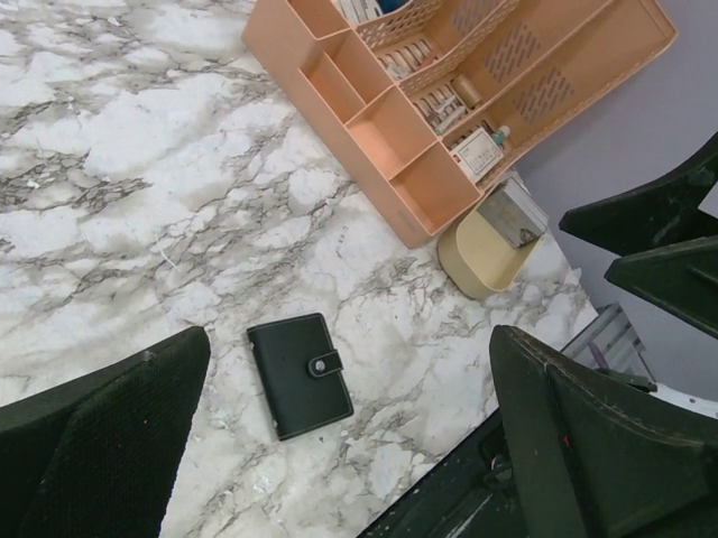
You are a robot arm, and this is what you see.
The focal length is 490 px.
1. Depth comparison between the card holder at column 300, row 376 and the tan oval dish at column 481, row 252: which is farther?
Probably the tan oval dish.
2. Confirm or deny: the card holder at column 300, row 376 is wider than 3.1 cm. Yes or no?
yes
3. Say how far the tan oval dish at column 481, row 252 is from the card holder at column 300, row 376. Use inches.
It comes to 12.8 in.
